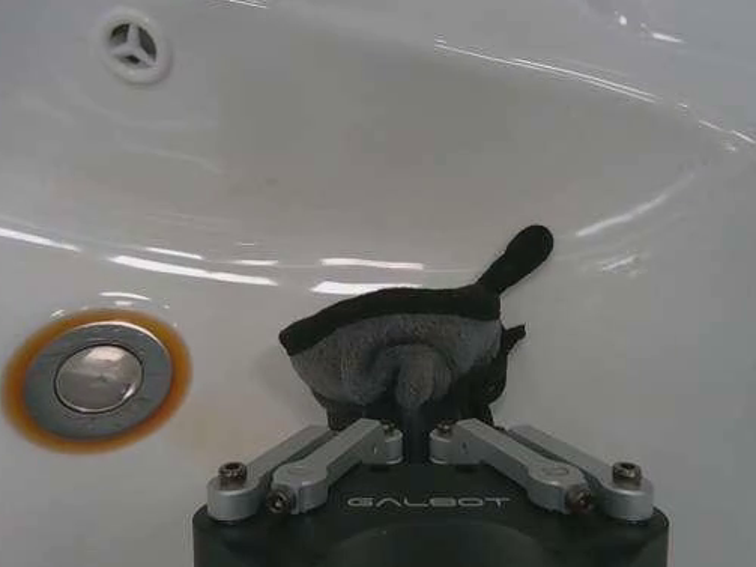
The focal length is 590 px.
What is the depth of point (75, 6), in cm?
22.6
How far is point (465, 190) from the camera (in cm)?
25.5
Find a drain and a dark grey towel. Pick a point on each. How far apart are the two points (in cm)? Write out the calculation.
Drain: at (98, 375), depth ≈ 25.2 cm
Dark grey towel: at (390, 342), depth ≈ 19.8 cm
Gap across the image ≈ 12.6 cm
Depth gap = 25.2 − 19.8 = 5.4 cm
Straight-line distance = √(gap across the image² + depth gap²) = √(12.6² + 5.4²) = 13.7 cm
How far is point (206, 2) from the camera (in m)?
0.224
